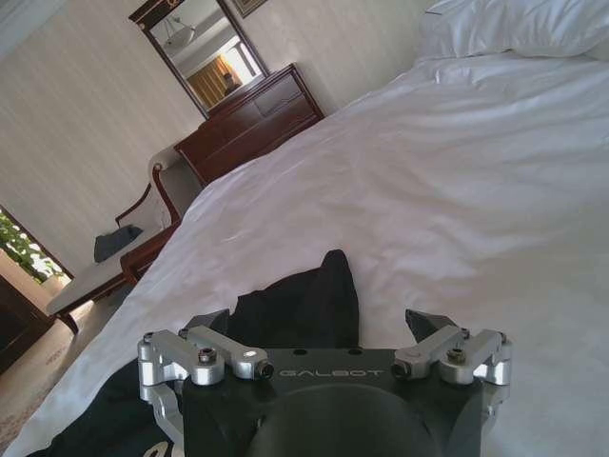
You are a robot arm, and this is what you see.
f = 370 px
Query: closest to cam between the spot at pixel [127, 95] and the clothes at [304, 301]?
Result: clothes at [304, 301]
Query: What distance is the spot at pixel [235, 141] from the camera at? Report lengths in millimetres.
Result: 2975
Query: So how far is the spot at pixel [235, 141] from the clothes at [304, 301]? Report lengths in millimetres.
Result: 2721
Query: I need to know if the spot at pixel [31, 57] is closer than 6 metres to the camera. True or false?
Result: true
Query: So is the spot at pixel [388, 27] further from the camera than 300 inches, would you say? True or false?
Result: false
